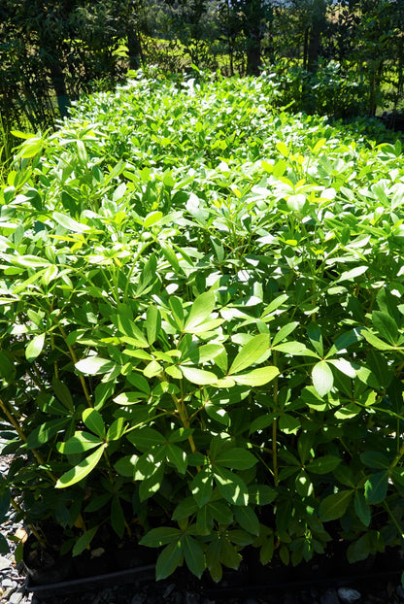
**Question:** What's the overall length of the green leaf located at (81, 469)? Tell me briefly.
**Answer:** Somewhere around 0.13 m.

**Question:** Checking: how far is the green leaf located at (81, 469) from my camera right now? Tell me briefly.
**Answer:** That's 1.33 m.

